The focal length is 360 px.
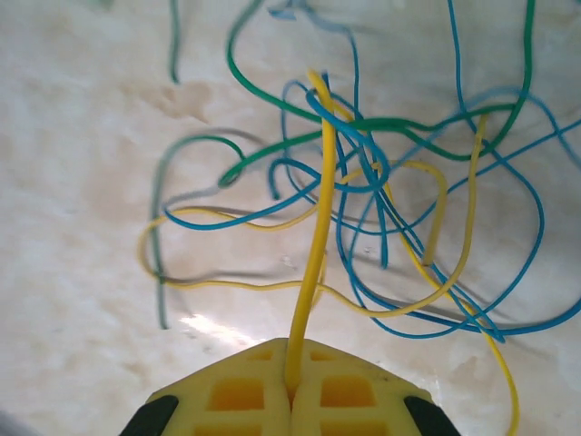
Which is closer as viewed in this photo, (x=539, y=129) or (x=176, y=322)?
(x=539, y=129)

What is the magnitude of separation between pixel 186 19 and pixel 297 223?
0.530 feet

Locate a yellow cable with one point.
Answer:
(320,209)

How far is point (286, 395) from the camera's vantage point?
6.4 cm

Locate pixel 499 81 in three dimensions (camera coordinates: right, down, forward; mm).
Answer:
(110, -74, 186)

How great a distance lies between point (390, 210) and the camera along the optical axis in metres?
0.201

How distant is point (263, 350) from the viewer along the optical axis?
8.3 centimetres

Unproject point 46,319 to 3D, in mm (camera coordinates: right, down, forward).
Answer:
(-191, 76, 276)

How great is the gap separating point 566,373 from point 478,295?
0.174 feet

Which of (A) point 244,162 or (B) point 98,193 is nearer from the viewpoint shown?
(A) point 244,162

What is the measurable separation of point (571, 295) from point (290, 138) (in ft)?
0.558

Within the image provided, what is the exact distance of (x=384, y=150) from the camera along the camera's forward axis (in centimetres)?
20.3

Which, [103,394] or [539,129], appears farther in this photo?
[103,394]

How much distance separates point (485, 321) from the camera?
18.6 centimetres

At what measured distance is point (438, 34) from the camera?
195 millimetres

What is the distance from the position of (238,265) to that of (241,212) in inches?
1.35

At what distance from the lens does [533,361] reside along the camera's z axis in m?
0.179

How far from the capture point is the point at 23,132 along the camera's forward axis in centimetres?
28.8
